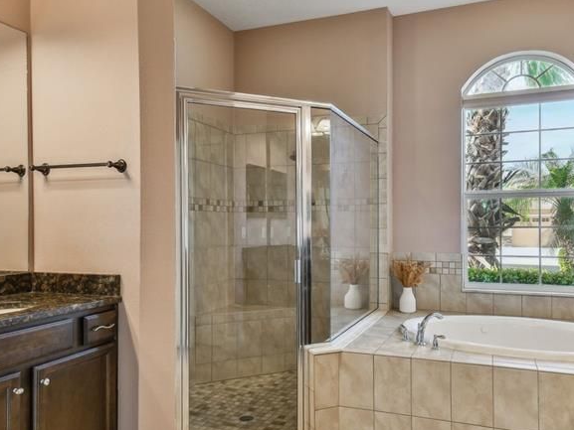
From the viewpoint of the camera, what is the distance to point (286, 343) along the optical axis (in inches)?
109

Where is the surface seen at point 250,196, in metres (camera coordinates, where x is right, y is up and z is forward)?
(-0.22, 0.12, 2.92)

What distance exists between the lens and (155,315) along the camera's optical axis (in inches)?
86.2

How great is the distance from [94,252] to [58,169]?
0.45 m

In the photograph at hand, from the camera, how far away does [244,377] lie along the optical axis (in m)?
2.96

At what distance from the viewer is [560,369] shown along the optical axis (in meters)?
2.11

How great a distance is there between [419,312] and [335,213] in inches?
43.9

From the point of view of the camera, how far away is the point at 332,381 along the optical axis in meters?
2.53

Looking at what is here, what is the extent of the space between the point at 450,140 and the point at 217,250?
2013 millimetres

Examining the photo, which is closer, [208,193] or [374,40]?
[208,193]

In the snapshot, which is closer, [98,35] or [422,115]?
[98,35]

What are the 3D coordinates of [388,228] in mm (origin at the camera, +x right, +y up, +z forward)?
(814, -113, 3589)

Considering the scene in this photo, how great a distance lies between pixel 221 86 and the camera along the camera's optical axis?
392cm

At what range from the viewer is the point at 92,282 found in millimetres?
2221

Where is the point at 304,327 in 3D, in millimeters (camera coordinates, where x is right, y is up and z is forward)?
(113, -657, 2664)

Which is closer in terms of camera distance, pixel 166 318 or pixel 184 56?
pixel 166 318

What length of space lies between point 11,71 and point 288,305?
187 centimetres

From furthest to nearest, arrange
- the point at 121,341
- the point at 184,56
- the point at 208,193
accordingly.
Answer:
1. the point at 184,56
2. the point at 208,193
3. the point at 121,341

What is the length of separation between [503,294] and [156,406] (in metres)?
2.51

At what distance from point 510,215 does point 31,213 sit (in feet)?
10.3

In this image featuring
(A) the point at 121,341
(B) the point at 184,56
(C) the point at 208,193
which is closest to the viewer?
(A) the point at 121,341

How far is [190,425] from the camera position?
246cm

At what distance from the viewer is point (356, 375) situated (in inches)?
98.5
